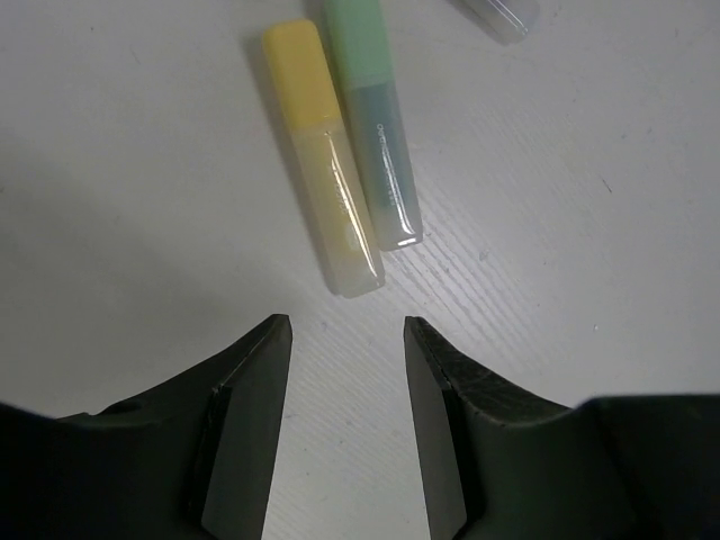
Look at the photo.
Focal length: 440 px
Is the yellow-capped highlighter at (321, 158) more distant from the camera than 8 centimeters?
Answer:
yes
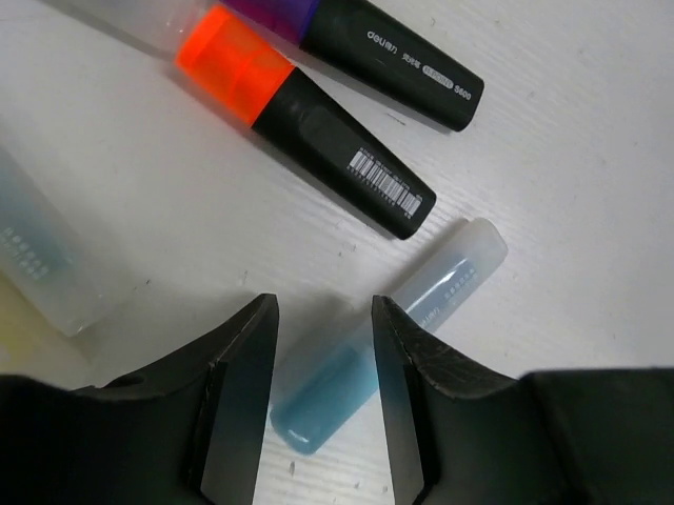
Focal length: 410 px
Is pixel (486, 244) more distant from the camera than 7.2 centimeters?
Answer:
yes
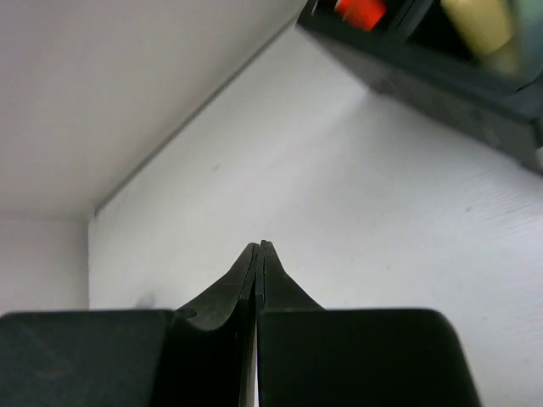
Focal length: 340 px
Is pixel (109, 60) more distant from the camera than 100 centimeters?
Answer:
no
